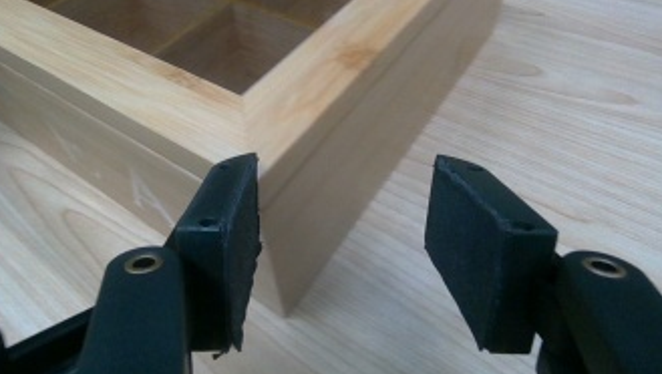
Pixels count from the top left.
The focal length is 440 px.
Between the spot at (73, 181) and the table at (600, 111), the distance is 28 centimetres.
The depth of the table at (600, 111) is 24 centimetres.
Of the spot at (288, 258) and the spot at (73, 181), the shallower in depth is the spot at (288, 258).
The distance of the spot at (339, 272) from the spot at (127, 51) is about 12 centimetres.
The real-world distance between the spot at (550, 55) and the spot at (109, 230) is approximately 27 centimetres.
